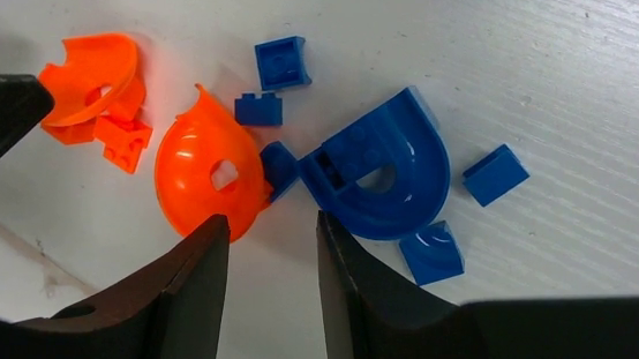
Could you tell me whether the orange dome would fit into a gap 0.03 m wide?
no

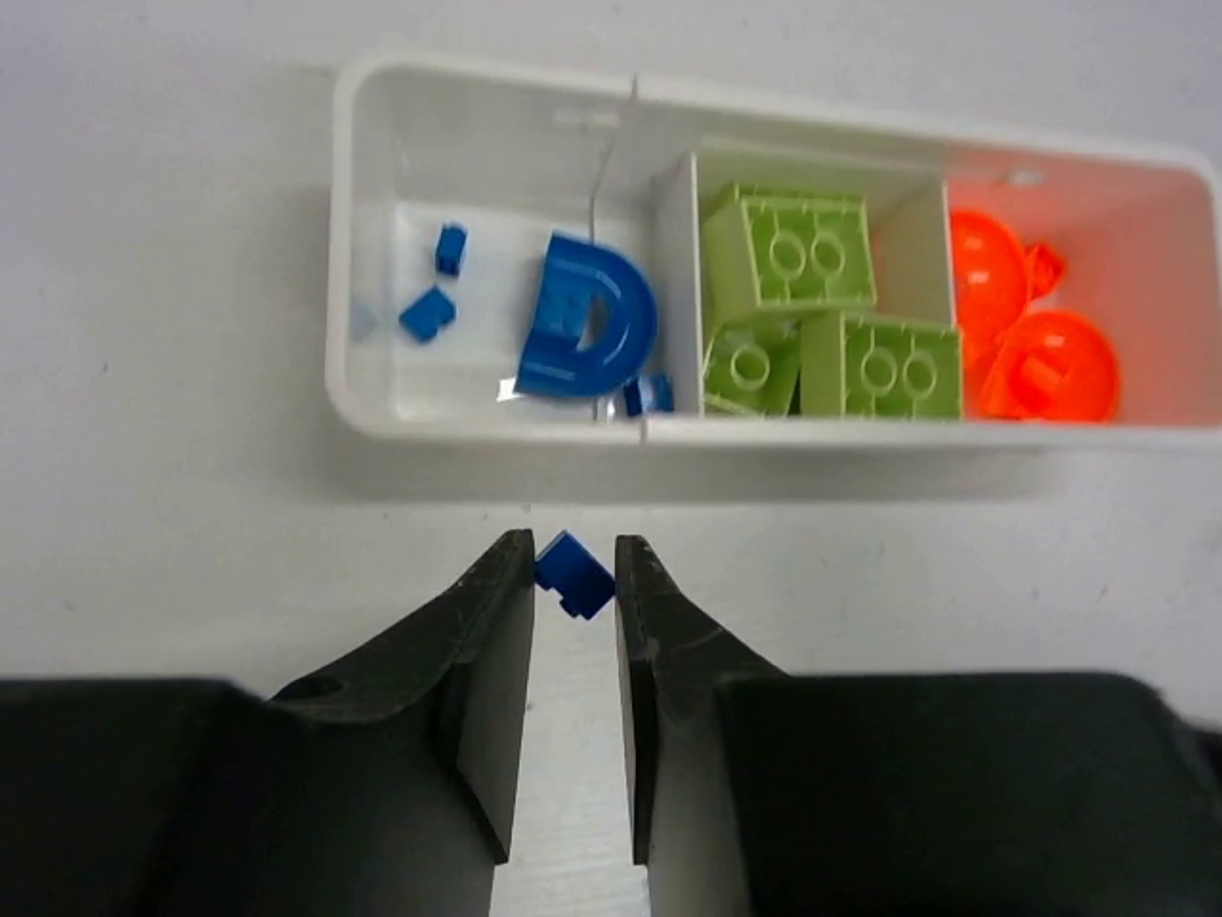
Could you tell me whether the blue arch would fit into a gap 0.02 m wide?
no

